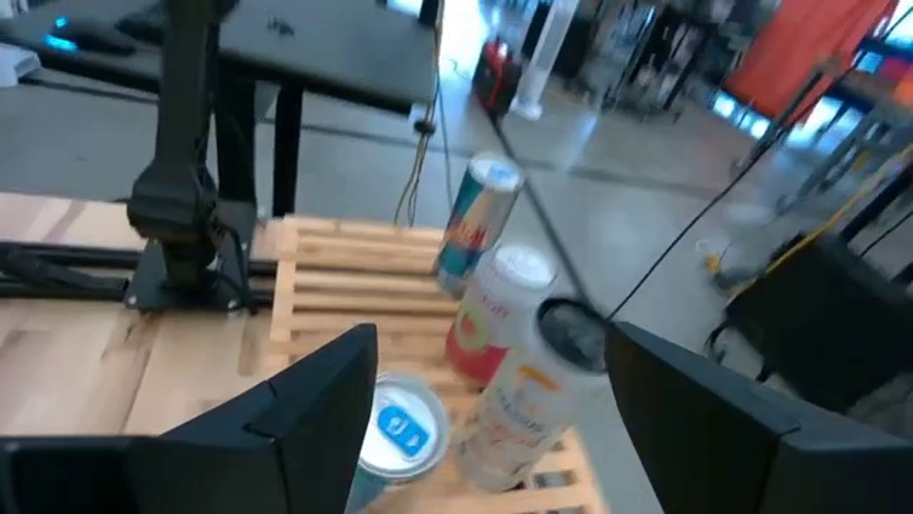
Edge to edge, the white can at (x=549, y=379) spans 5.2 cm.
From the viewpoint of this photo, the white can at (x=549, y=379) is 24.9 cm away.
